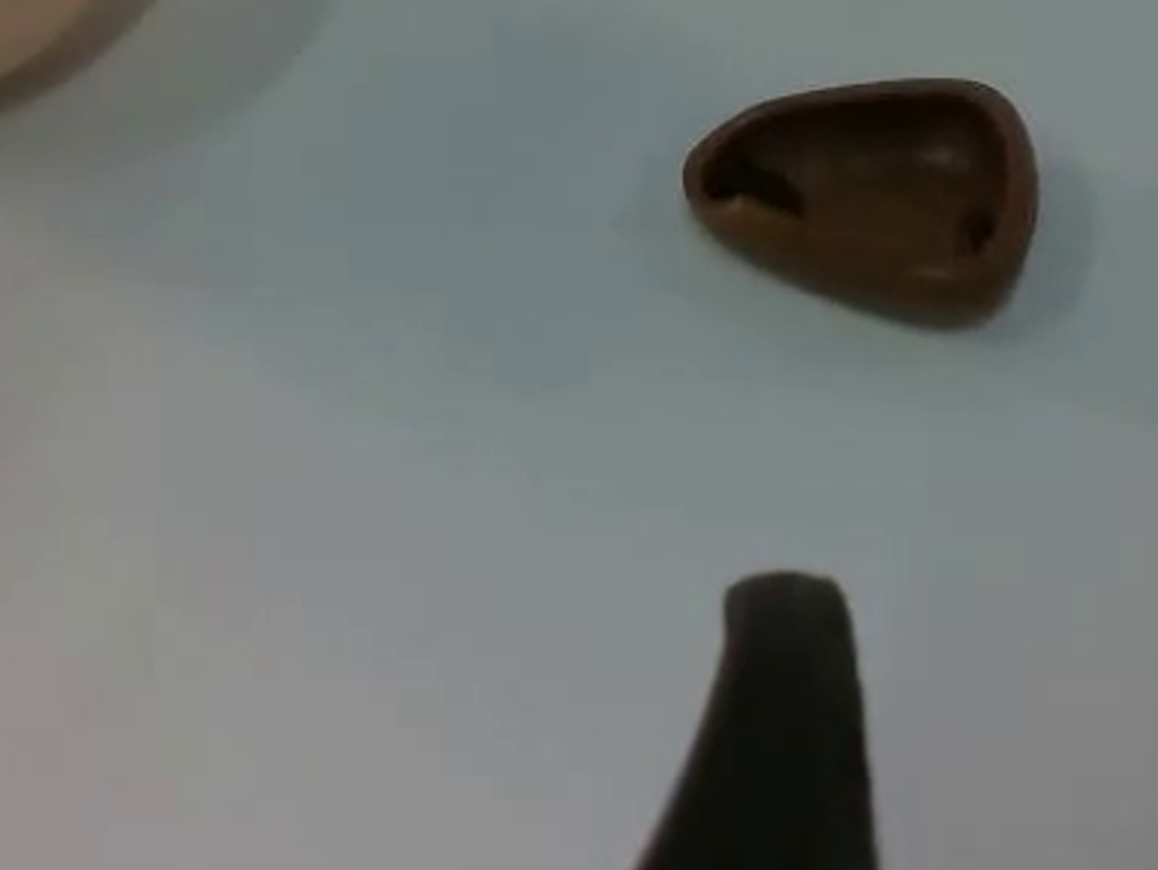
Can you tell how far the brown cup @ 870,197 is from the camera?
50.1 centimeters

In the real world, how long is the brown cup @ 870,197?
9.2 centimeters

